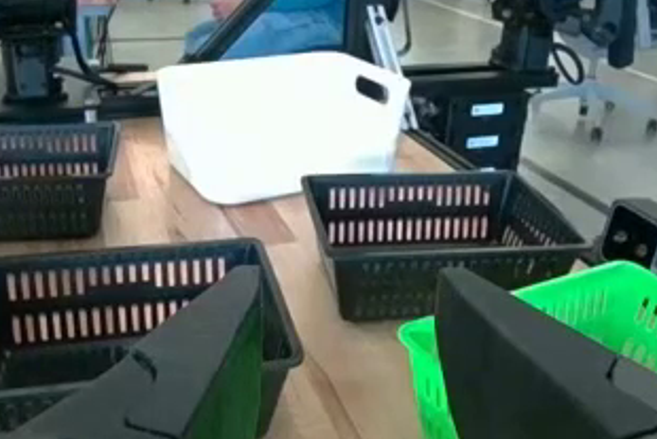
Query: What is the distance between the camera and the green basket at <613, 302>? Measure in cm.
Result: It's roughly 36.0 cm from the lens.
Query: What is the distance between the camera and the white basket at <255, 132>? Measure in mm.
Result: The white basket at <255, 132> sits about 547 mm away.
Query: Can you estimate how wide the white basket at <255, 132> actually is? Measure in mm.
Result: roughly 205 mm
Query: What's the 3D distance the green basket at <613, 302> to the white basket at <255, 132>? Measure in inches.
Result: Best guess: 11.5 in.
